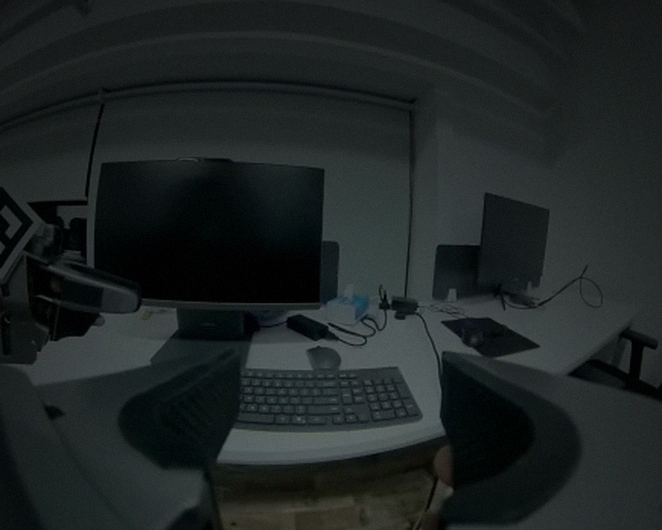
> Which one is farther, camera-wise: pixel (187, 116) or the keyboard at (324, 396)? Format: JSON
{"answer": "pixel (187, 116)"}
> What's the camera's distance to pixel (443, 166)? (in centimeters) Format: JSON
{"answer_cm": 94.4}
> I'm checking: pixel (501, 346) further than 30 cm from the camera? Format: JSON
{"answer": true}
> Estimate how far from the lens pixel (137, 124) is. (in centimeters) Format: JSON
{"answer_cm": 88.6}
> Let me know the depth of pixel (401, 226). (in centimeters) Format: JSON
{"answer_cm": 118.8}
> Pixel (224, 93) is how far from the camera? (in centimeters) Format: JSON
{"answer_cm": 94.0}
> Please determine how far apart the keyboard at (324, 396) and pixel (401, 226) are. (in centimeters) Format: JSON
{"answer_cm": 99.7}
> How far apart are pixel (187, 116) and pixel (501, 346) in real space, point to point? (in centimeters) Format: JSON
{"answer_cm": 161.1}
